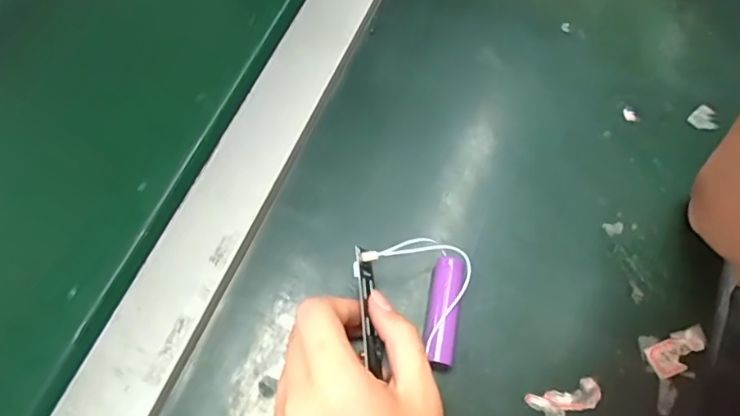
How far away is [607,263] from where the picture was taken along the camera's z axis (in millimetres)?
352

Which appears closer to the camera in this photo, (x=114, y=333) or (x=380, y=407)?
(x=380, y=407)

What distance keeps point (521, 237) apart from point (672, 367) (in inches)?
4.69

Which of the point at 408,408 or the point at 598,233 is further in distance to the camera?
the point at 598,233

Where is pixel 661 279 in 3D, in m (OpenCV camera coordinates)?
(0.191, 0.047, 0.350)

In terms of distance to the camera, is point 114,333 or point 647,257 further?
point 647,257

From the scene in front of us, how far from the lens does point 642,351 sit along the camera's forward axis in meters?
0.332

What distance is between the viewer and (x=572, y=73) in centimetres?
41.9

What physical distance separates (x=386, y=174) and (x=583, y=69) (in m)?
0.183

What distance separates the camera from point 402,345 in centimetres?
28.3

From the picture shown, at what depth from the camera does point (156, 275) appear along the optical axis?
32.9 cm

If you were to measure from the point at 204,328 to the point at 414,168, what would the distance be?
0.580 feet

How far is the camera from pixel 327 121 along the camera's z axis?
15.33 inches

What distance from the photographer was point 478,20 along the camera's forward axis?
43.7 cm

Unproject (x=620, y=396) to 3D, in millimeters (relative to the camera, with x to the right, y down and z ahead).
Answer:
(150, 113, 318)

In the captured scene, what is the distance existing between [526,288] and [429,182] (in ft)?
0.320

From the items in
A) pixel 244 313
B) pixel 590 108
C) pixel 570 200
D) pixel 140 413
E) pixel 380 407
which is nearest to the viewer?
pixel 380 407

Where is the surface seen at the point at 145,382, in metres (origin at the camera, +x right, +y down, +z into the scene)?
(-0.128, 0.099, 0.304)

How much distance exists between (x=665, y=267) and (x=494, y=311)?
0.123 metres

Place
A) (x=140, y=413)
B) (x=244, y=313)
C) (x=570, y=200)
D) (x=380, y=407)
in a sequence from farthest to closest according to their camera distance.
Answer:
(x=570, y=200) > (x=244, y=313) > (x=140, y=413) > (x=380, y=407)

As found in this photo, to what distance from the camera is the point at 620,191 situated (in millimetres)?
374

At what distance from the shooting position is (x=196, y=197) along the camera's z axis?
35.4 centimetres

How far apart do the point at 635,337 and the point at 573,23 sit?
9.93 inches
